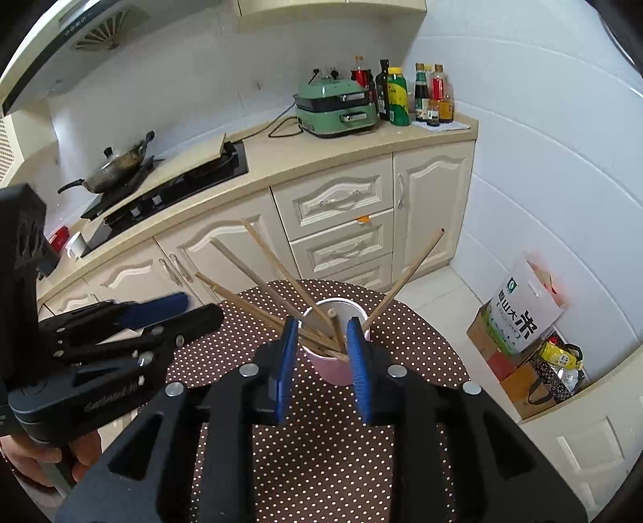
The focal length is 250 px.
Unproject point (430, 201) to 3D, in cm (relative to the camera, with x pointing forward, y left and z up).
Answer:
(89.3, -43.3, 23.9)

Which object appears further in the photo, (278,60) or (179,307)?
(278,60)

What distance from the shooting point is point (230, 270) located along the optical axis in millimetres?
811

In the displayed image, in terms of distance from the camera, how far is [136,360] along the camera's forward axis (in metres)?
0.072

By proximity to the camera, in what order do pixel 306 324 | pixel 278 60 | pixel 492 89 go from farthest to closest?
pixel 278 60 → pixel 492 89 → pixel 306 324

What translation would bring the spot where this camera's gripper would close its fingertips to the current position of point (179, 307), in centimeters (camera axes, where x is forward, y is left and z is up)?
(3.4, 10.7, 0.3)

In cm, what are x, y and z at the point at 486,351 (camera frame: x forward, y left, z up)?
(83.6, -70.7, -37.7)

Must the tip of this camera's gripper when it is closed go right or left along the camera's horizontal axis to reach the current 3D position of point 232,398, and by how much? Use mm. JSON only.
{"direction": "left", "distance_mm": 26}

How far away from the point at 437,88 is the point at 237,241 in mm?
924

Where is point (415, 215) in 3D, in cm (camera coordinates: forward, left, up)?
(91.7, -37.5, 18.7)

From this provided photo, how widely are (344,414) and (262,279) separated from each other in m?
0.662

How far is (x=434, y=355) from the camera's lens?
1.034 feet

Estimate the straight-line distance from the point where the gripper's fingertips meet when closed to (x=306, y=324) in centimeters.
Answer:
15.0

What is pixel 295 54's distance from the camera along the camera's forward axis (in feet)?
2.666

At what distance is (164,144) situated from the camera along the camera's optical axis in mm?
901

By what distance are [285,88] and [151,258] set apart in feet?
2.953

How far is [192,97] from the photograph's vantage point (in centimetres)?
81.0

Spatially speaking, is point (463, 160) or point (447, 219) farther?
point (447, 219)

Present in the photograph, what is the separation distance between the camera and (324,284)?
44.8 cm

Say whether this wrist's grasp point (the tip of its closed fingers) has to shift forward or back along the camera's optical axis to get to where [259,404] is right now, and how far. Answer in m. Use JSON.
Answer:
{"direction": "back", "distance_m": 0.067}

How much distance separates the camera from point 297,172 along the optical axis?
656 millimetres

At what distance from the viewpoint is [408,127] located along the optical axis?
77.1 centimetres

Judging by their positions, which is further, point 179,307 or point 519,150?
point 519,150

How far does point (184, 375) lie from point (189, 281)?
498mm

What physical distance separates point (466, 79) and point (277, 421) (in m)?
1.079

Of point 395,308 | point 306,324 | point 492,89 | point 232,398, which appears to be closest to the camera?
point 232,398

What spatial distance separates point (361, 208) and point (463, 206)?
1.782ft
